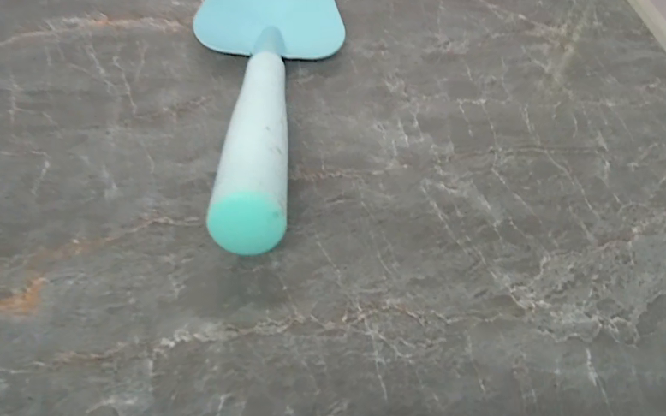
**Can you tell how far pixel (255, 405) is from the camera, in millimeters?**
Approximately 177 millimeters.

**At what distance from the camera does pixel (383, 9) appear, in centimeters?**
Approximately 32.2 centimeters.

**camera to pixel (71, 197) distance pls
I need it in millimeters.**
Approximately 222 millimeters.

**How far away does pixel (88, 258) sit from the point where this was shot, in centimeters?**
Approximately 20.5 centimeters.

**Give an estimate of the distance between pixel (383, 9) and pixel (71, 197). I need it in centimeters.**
Approximately 19.1 centimeters.

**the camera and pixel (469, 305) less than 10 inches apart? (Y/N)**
Y.

